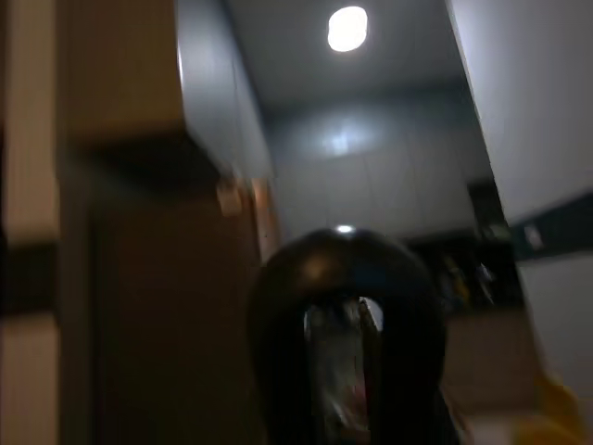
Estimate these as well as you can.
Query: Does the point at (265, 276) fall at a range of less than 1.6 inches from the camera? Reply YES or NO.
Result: NO.
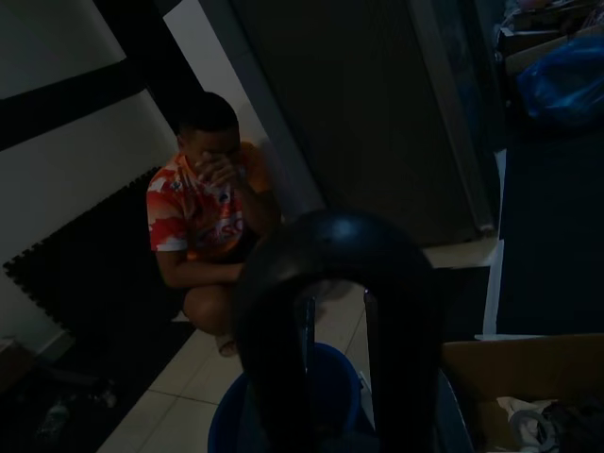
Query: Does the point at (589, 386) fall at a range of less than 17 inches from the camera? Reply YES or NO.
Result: NO.
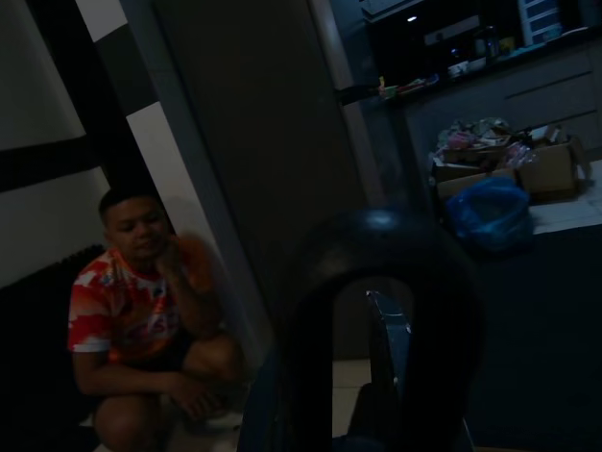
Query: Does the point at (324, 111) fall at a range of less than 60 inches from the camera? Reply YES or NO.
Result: YES.
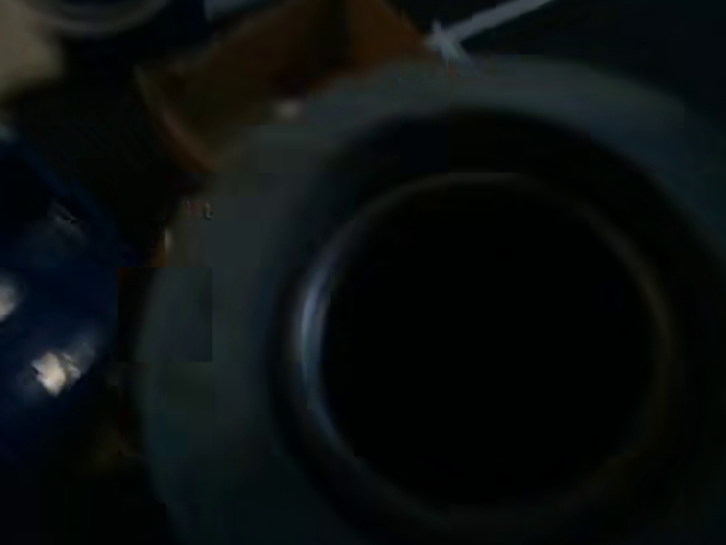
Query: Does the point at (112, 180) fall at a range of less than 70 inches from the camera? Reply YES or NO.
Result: YES.
